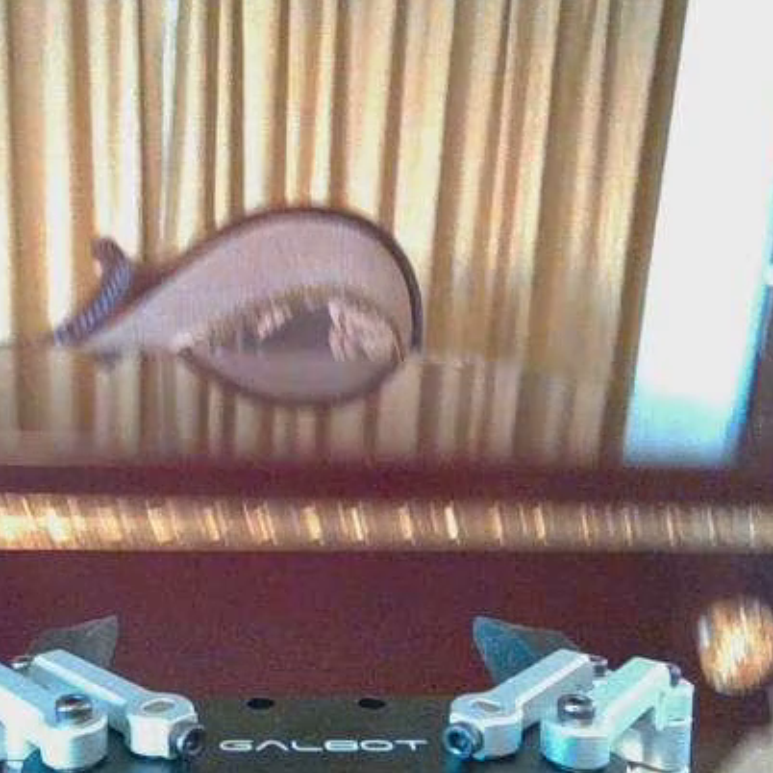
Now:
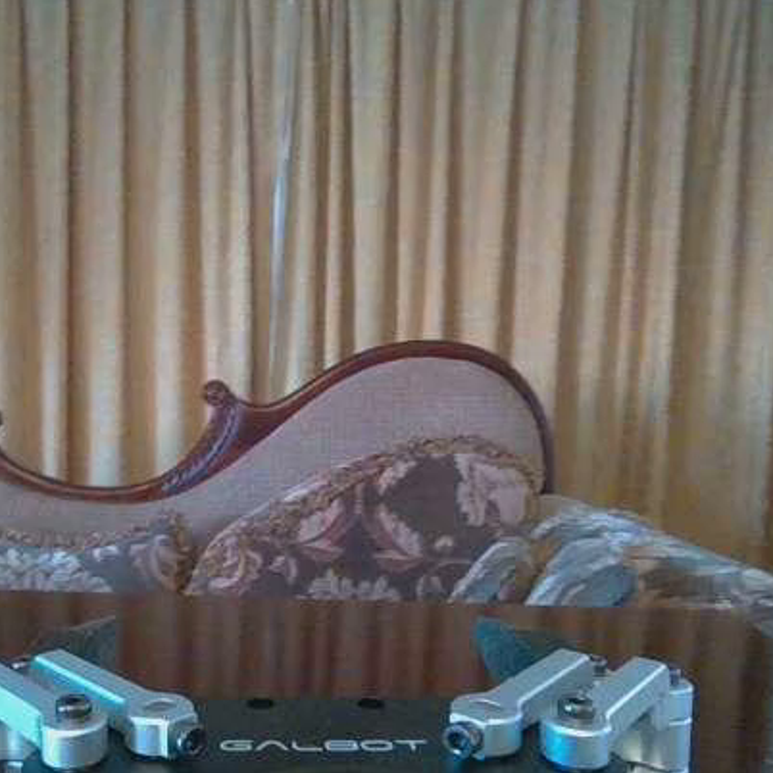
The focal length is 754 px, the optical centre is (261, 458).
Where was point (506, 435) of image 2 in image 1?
[378, 293]
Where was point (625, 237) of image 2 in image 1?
[501, 117]
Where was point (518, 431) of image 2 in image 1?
[389, 291]
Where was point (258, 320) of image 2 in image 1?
[149, 185]
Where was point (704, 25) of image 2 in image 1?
out of view
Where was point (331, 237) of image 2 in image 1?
[221, 103]
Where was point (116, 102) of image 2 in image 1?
out of view
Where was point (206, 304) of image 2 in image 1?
[96, 167]
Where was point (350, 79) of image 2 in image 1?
out of view
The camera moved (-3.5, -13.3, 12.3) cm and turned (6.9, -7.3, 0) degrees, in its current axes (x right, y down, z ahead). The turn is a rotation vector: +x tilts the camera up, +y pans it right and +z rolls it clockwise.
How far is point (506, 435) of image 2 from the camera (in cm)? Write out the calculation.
Same point in image 1: (378, 293)
Lens distortion: small
With the camera's turn undone = (378, 293) rotated by (-6.9, 7.3, 0) degrees = (476, 383)
Disparity in y = 383 - 435 = -52 px
Pixels from centre = 383 - 458 = -75 px
Depth = (focal length * move down - pixels from centre * move ahead) / disparity = (754 * (-13.3) - (-75) * 12.3) / (-52) = (-10028.2 - (-922.5)) / (-52) = -9105.7 / (-52) = 175.1 cm
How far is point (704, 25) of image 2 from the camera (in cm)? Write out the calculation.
Same point in image 1: out of view, so can't triangulate
Depth by eye: about 219.7 cm
